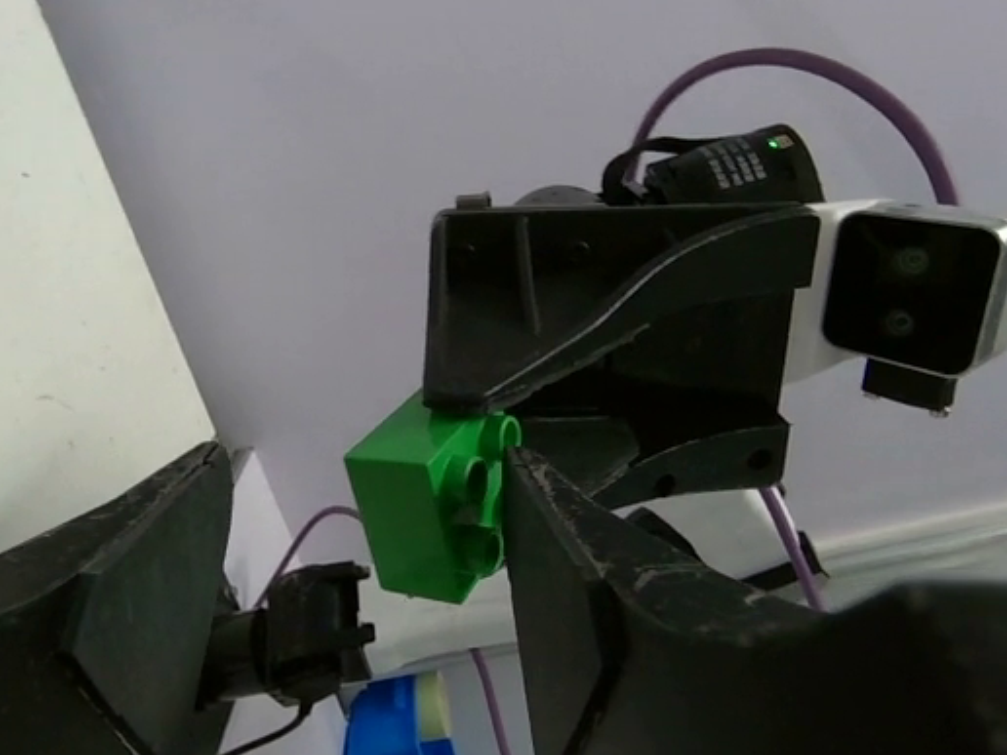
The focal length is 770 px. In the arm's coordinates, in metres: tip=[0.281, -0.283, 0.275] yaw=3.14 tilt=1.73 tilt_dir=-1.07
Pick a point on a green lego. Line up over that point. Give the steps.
Green lego: at (426, 473)
Spot straight below the gripper: (363, 460)
Gap right in the image ≈ 0.001 m
Gap up in the image ≈ -0.011 m
Image right, in the arm's axes = (cos(yaw), sin(yaw)) = (cos(3.14), sin(3.14)) = (-1.000, 0.002)
Image up, in the arm's axes = (-sin(yaw), cos(yaw)) = (-0.002, -1.000)
Move = gap right × image right + gap up × image up = 0.001 × (-1.000, 0.002) + (-0.011) × (-0.002, -1.000) = (-0.001, 0.011) m
Target = tip + move = (0.281, -0.283) + (-0.001, 0.011) = (0.280, -0.272) m
Distance to move = √((-0.001)² + 0.011²) = 0.011 m
Lined up before moving (within 0.02 m)? 0.011 < 0.02, so yes
